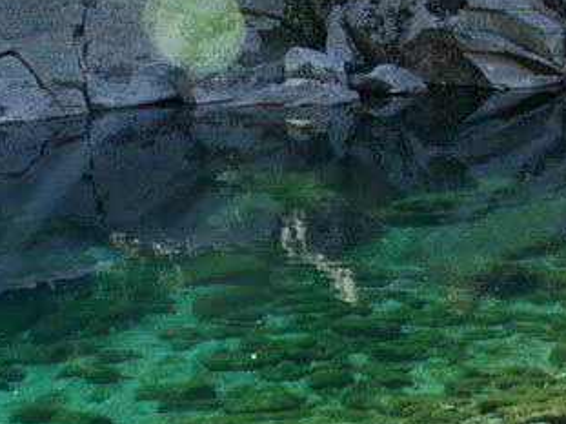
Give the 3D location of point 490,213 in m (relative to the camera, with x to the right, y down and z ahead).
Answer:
(1.77, 0.01, 8.66)

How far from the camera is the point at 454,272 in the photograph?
7.13 m

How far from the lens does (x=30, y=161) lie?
1160 cm

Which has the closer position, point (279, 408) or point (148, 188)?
point (279, 408)

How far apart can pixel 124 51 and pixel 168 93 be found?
89cm

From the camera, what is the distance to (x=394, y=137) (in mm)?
12228

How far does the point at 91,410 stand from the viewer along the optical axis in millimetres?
5308

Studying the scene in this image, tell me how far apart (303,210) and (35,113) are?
6.21 metres

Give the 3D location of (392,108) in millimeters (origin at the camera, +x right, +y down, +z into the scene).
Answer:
(1548, -1481, 14243)

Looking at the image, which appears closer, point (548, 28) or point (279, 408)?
point (279, 408)

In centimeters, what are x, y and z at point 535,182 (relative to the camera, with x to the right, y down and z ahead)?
(242, -29, 970)

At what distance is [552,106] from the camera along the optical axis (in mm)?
13930

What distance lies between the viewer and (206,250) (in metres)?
7.99

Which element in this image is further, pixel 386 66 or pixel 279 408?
pixel 386 66

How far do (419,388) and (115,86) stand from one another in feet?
33.2

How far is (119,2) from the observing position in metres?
14.6

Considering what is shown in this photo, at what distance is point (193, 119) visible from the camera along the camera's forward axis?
13.8 m

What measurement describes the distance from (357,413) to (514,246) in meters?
3.03

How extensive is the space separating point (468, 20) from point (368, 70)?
5.95ft

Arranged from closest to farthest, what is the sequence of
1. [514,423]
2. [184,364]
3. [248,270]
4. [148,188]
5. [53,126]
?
1. [514,423]
2. [184,364]
3. [248,270]
4. [148,188]
5. [53,126]

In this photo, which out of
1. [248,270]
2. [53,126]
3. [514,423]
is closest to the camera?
[514,423]

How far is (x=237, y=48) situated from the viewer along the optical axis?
50.6ft

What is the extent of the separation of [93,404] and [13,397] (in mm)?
474
